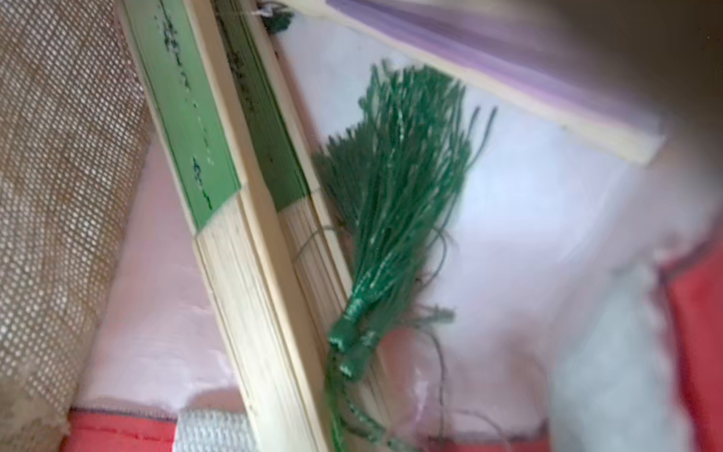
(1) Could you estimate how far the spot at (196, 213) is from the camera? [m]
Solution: about 0.138 metres
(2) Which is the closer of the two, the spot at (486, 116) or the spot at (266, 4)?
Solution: the spot at (486, 116)
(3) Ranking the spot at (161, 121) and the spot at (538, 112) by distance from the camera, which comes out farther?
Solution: the spot at (161, 121)
